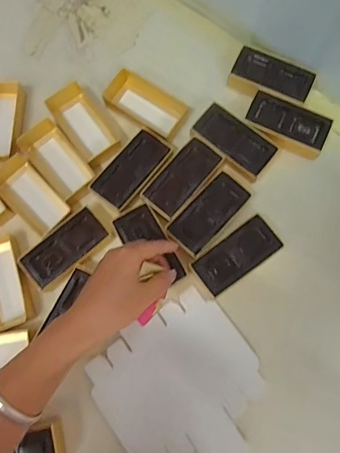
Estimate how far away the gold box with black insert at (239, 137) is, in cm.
49.5
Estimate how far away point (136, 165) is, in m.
0.476
